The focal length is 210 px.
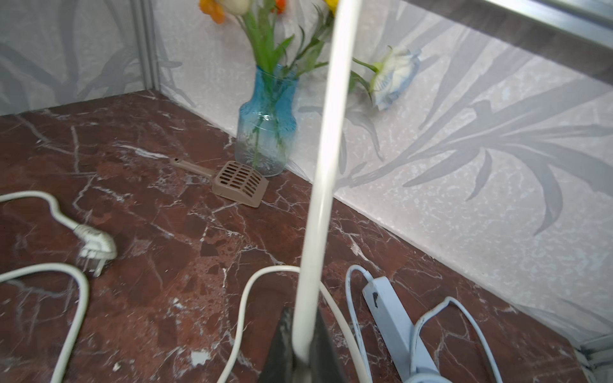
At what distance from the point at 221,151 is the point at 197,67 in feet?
0.747

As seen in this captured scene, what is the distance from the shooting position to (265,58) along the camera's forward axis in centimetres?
36.5

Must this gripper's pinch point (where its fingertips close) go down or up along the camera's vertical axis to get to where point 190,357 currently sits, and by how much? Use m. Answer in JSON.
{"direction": "down", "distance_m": 0.122}

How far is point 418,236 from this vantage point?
506 millimetres

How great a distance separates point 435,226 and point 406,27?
0.368 metres

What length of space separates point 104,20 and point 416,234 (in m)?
0.850

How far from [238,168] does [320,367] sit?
0.415 metres

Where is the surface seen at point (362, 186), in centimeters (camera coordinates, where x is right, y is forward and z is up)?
(14.8, 51.0, 1.4)

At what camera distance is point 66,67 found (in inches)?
18.44

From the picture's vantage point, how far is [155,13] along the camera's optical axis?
52.9cm

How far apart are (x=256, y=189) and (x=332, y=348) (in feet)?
1.248

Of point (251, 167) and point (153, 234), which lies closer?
point (153, 234)

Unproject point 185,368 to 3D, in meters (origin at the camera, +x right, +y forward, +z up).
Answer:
(-0.124, 0.234, -0.179)

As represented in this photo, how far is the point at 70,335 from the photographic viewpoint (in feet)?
0.735

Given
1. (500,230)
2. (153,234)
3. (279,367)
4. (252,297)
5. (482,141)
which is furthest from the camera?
(500,230)

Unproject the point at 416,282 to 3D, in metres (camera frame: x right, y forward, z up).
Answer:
(0.222, 0.408, -0.159)

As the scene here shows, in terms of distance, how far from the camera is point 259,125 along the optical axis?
427mm

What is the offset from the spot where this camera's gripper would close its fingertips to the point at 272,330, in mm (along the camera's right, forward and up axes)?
(-36, 189, -119)

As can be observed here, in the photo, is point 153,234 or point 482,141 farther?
point 482,141

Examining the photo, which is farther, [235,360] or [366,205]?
[366,205]

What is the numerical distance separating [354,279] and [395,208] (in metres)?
0.208

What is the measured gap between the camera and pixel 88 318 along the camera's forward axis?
239mm

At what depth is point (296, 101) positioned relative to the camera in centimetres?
48.4

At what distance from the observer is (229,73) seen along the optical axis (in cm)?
52.3

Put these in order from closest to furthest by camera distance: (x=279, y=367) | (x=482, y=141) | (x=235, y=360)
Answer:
(x=279, y=367), (x=235, y=360), (x=482, y=141)

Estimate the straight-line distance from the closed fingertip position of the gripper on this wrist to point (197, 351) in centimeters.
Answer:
22.7

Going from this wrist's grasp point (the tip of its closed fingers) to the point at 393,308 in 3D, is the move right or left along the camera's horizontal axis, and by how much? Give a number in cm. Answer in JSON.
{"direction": "right", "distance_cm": 13.5}
